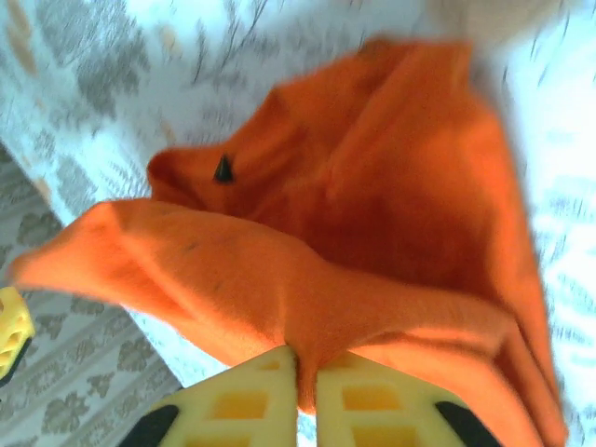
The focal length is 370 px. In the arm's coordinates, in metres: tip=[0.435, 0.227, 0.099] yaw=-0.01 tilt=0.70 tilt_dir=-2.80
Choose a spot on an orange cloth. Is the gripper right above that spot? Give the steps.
Orange cloth: at (371, 237)
Where the gripper would land: (421, 221)
Gap right in the image ≈ -0.018 m
Gap up in the image ≈ -0.014 m
Image right, in the arm's axes = (cos(yaw), sin(yaw)) = (cos(-0.01), sin(-0.01)) = (1.000, -0.010)
Image up, in the arm's axes = (-sin(yaw), cos(yaw)) = (0.010, 1.000)
Move = gap right × image right + gap up × image up = -0.018 × (1.000, -0.010) + (-0.014) × (0.010, 1.000) = (-0.018, -0.014) m
New position = tip + move = (0.435, 0.227) + (-0.018, -0.014) = (0.417, 0.213) m
Distance to move = √((-0.018)² + (-0.014)²) = 0.023 m
Lined up (within 0.02 m)? 0.023 ≥ 0.02, so no
